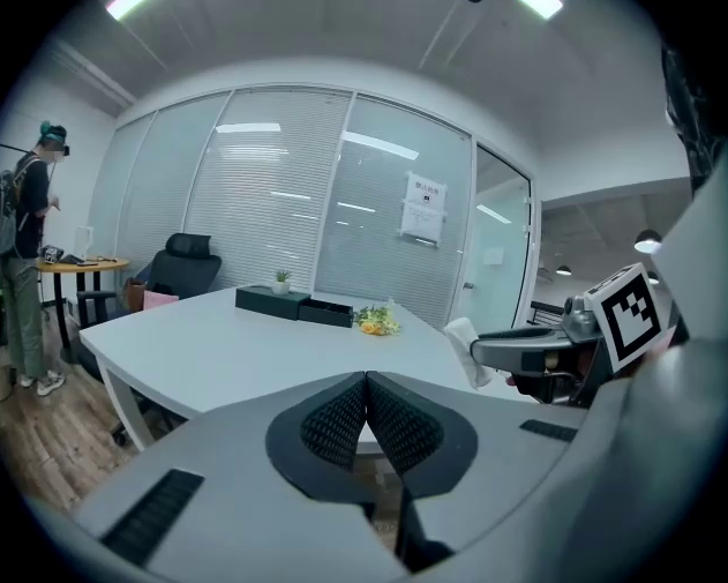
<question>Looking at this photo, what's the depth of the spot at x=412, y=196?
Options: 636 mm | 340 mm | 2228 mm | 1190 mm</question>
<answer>1190 mm</answer>
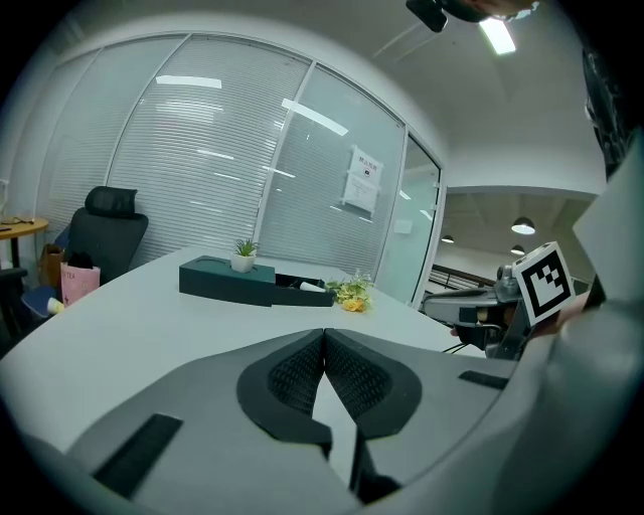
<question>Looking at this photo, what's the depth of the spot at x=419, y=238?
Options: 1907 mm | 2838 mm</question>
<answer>1907 mm</answer>
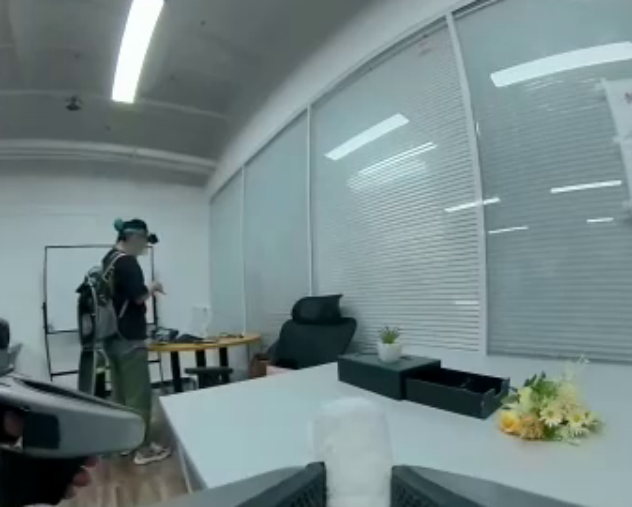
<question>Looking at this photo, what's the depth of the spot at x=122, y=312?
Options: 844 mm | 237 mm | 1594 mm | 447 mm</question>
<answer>1594 mm</answer>
